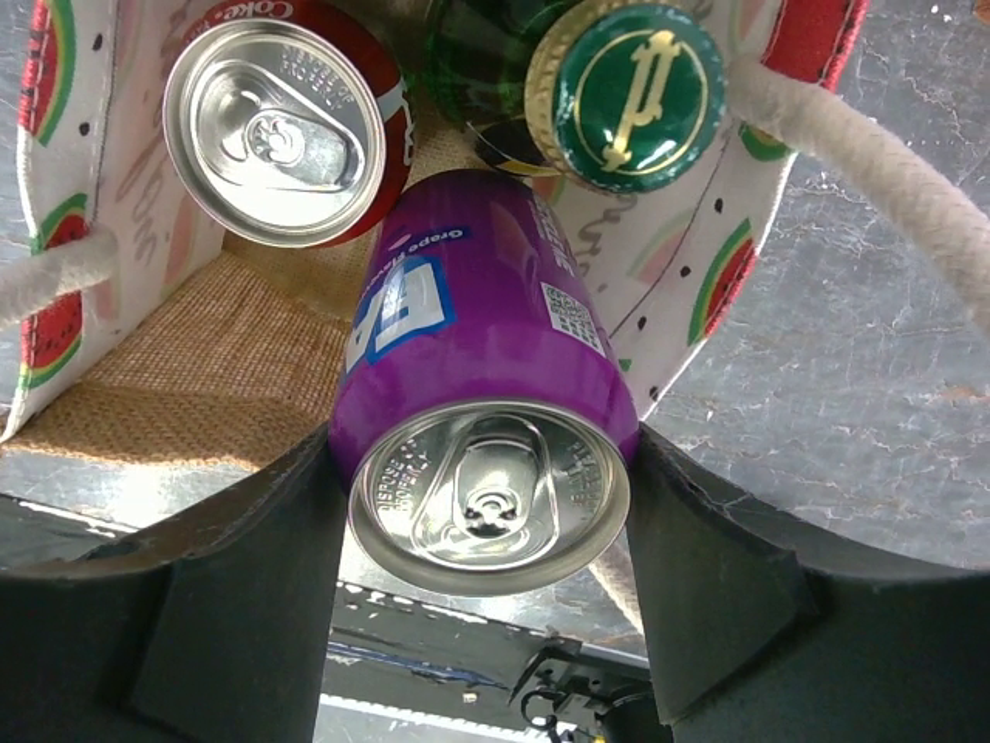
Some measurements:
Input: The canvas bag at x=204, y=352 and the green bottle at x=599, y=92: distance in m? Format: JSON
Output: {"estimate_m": 0.156}
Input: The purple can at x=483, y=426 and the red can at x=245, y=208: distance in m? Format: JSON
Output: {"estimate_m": 0.097}
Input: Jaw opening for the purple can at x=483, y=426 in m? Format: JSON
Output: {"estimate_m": 0.058}
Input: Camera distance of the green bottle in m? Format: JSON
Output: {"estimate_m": 0.083}
